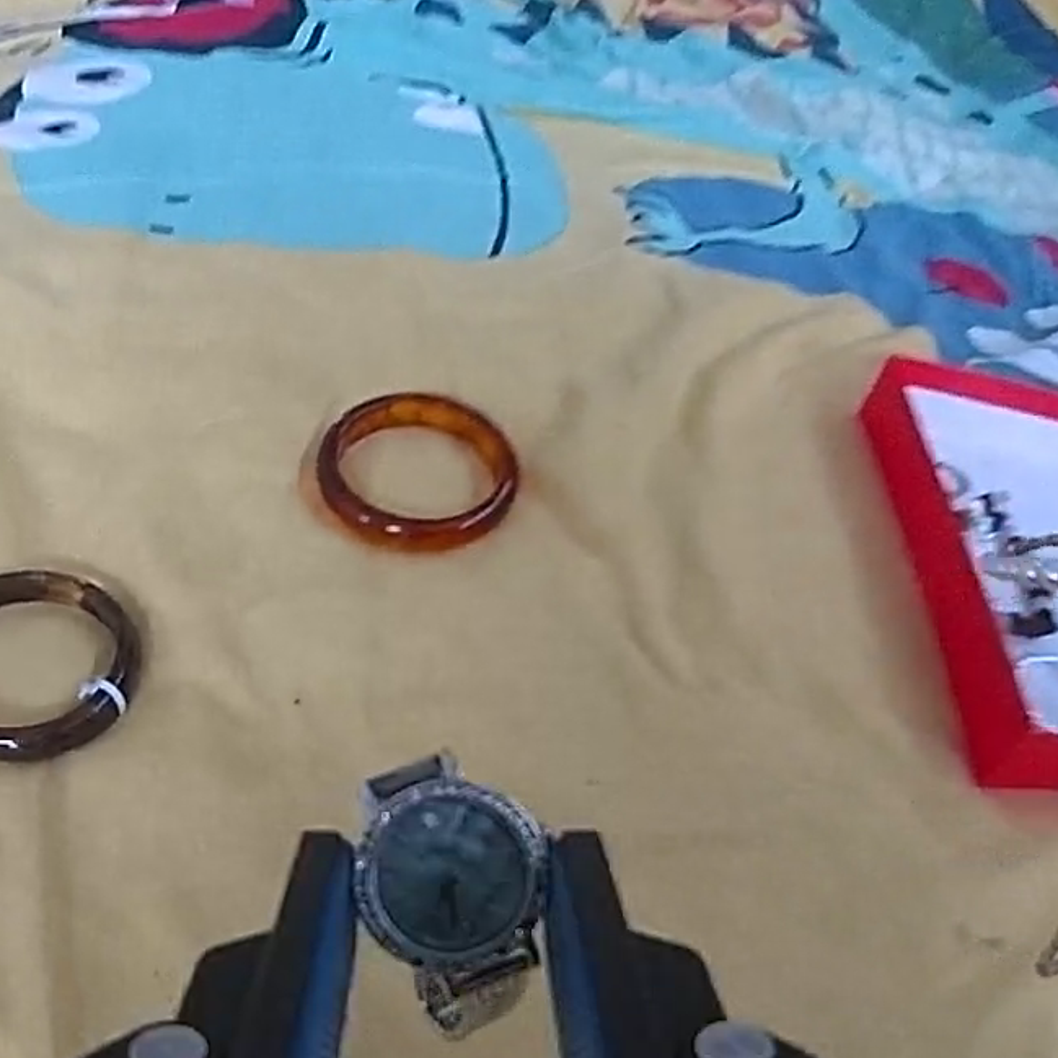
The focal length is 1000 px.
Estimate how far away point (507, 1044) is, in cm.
24.7
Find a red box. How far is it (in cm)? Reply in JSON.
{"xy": [1014, 749], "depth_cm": 30.3}
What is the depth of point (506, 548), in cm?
36.3
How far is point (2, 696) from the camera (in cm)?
29.3
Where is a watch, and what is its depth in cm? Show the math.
Location: (452, 858)
Edges: (382, 774), (526, 981)
Size in pixels = √((526 − 382)² + (981 − 774)²) = 252 px
Real size ≈ 3.1 cm
Distance = focal length × real size ÷ size in pixels = 1000 × 3.1 ÷ 252 = 12.3 cm
